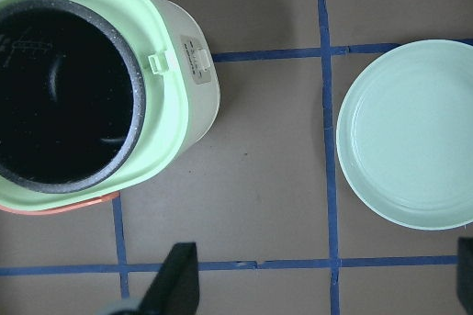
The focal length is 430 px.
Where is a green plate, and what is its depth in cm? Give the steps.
Location: (434, 130)
Opposite edges: (433, 40), (433, 229)
Size in the image = 229 - 40 = 189 px
Actual size ≈ 20.2 cm
Depth = focal length * actual size / size in the image = 430 * 20.2 / 189 = 46.0 cm
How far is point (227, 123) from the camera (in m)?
0.48
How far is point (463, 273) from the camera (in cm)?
14.3
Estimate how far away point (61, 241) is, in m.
0.50
